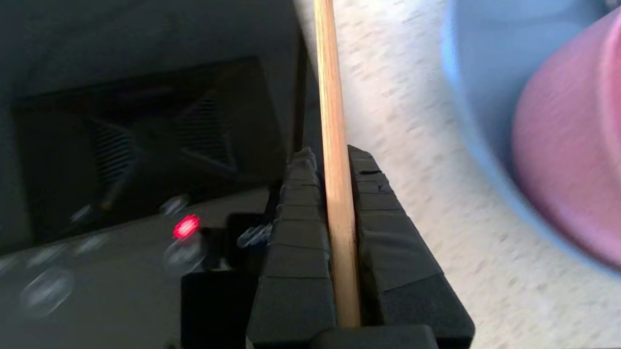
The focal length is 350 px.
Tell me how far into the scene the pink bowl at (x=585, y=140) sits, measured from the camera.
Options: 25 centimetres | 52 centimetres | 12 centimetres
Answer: 12 centimetres
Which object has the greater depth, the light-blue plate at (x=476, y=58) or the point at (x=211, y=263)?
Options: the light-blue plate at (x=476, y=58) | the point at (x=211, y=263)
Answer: the light-blue plate at (x=476, y=58)
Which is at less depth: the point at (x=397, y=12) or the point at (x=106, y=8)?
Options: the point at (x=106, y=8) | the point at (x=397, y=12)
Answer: the point at (x=106, y=8)
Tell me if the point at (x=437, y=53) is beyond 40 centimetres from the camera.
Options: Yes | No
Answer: No
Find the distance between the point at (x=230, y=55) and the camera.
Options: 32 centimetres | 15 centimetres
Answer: 15 centimetres
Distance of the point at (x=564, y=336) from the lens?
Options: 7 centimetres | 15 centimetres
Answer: 15 centimetres
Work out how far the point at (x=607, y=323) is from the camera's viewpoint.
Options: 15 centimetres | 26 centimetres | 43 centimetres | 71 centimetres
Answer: 15 centimetres
